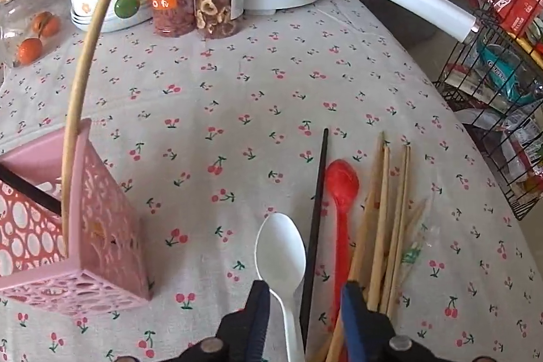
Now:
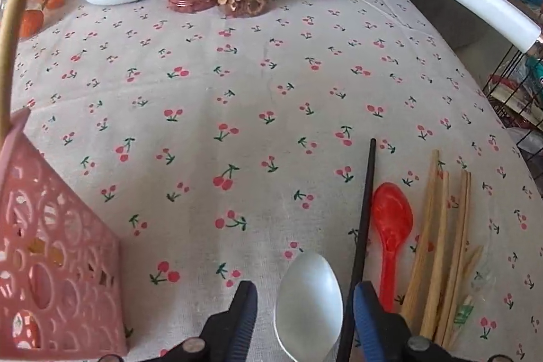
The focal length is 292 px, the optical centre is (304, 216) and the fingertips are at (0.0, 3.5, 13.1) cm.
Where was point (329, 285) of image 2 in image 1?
[296, 234]
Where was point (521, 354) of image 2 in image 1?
[473, 291]
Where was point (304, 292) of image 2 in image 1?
[278, 239]
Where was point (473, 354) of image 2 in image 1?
[426, 290]
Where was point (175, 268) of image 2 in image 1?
[184, 233]
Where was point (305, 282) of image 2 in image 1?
[278, 233]
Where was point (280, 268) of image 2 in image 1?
[261, 226]
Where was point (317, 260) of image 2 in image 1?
[285, 220]
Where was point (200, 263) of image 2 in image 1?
[202, 228]
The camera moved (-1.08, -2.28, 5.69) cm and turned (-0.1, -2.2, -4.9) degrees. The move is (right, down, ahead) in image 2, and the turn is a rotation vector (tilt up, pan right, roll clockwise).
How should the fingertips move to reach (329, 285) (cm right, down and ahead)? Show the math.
In image 1: (296, 234)
Lens distortion: small
With the camera's turn undone = (296, 234) rotated by (0.1, 2.2, 4.9) degrees = (306, 233)
Disparity in y = 233 - 285 = -52 px
Pixels from centre = 233 - 216 = 17 px
Depth = (focal length * move down - pixels from centre * move ahead) / disparity = (292 * (-2.28) - 17 * 5.69) / (-52) = (-665.76 - 96.73) / (-52) = -762.49 / (-52) = 14.7 cm
Right of the camera = (x - centre x) * depth / focal length = (329 - 304) * 14.7 / 292 = 1.3 cm
Down from the camera = (y - centre y) * depth / focal length = (285 - 216) * 14.7 / 292 = 3.5 cm
Offset = (right, down, depth) - fingertips = (1.3, 3.5, 14.7) - (0.0, 3.5, 13.1) = (1.3, 0.0, 1.6) cm
Between the fingers? no
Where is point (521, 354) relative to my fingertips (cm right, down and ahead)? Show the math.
In image 1: (473, 291)
Lens distortion: too large to triangulate
Depth by eye ~ 14.5 cm
Right of the camera ~ 15.3 cm
Down from the camera ~ 9.7 cm
Offset = (right, down, depth) - fingertips = (15.3, 9.7, 14.5) - (0.0, 3.5, 13.1) = (15.3, 6.2, 1.4) cm
Between the fingers? no
